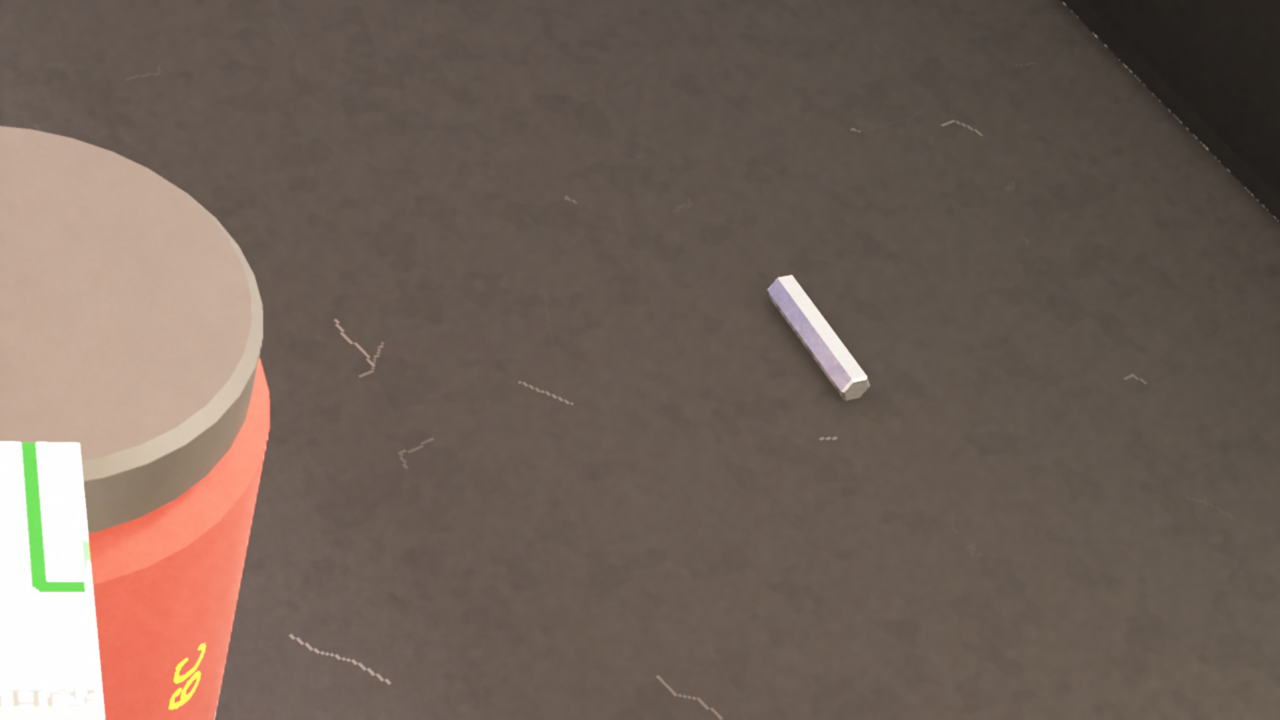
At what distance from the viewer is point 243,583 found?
56.9 cm

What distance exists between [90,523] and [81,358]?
0.081 feet

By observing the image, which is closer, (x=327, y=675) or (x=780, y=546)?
(x=327, y=675)

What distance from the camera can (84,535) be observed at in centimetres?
31.9

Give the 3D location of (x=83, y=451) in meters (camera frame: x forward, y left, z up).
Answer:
(0.436, 0.077, -0.013)

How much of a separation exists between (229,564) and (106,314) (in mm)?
44

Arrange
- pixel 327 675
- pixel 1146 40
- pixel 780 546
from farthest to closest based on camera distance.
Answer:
pixel 1146 40 → pixel 780 546 → pixel 327 675

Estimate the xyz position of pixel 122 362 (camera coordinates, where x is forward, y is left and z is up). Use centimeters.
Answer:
(45.1, 7.4, 0.0)

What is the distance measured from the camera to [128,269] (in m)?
0.465

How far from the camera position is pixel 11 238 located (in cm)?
46.5

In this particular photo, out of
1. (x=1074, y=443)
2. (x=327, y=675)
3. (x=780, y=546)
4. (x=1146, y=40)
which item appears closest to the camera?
(x=327, y=675)

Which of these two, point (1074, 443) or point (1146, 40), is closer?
point (1074, 443)

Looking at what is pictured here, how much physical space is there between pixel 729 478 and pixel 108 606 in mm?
192

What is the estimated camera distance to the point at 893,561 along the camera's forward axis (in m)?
0.610

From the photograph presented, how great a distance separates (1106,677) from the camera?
0.599 m

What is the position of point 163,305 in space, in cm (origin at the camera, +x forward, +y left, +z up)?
(46.1, 7.0, 0.8)

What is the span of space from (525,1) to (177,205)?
25.3cm

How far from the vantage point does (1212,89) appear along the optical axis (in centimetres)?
71.8

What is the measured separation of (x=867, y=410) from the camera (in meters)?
0.641

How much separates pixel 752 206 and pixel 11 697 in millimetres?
397

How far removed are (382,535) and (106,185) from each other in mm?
127

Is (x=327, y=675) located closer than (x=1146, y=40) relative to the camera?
Yes

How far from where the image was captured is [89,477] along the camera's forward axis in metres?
0.435
